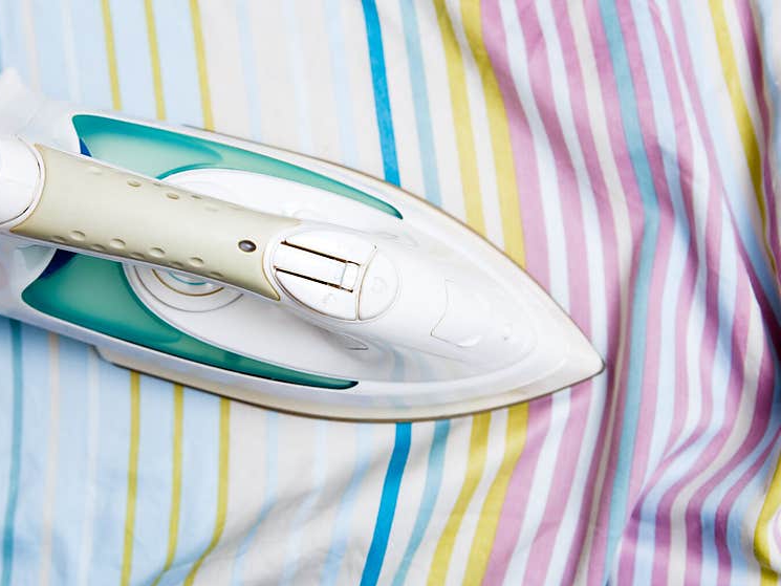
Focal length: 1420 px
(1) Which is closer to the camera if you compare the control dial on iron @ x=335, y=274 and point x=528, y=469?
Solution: The control dial on iron @ x=335, y=274.
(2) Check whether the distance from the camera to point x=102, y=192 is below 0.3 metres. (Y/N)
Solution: N.
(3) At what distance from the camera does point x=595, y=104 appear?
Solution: 0.670 metres.
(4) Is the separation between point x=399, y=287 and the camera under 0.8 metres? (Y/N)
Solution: Y.
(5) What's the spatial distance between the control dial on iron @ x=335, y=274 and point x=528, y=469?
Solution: 0.176 metres.
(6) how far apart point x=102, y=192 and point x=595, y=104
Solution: 0.251 metres.
